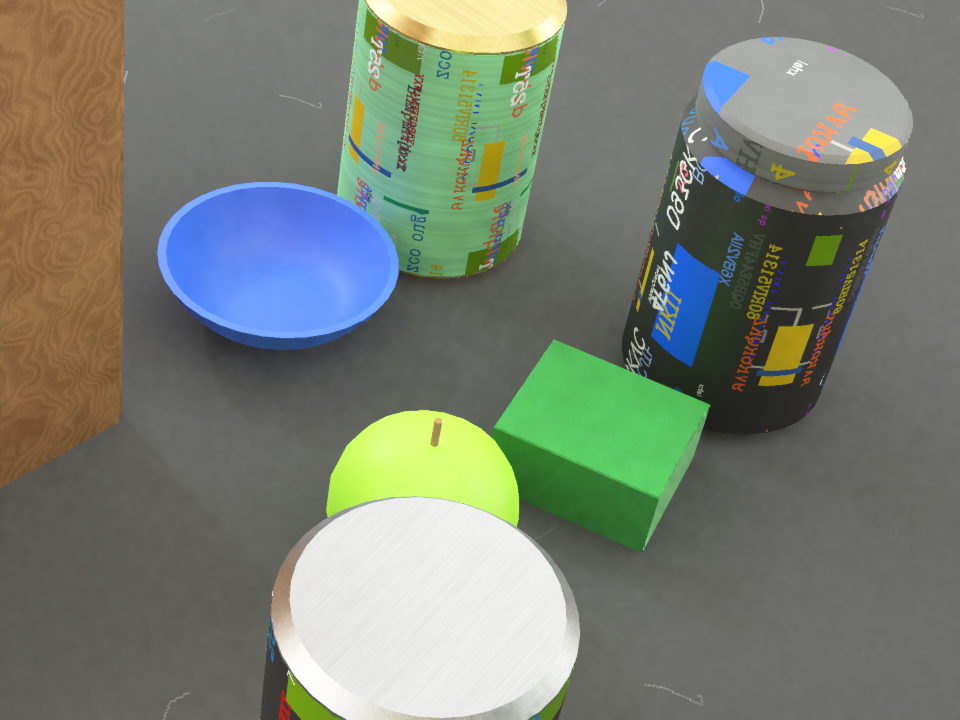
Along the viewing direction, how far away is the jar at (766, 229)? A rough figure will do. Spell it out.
twenty-two inches
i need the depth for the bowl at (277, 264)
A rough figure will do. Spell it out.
twenty-six inches
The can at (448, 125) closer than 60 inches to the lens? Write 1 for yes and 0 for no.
1
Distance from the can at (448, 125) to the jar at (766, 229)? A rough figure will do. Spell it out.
five inches
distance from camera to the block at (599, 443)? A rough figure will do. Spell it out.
twenty-three inches
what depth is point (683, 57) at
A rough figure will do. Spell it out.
thirty-two inches
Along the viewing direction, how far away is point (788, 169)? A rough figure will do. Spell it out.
twenty-two inches
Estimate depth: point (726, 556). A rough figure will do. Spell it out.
twenty-three inches
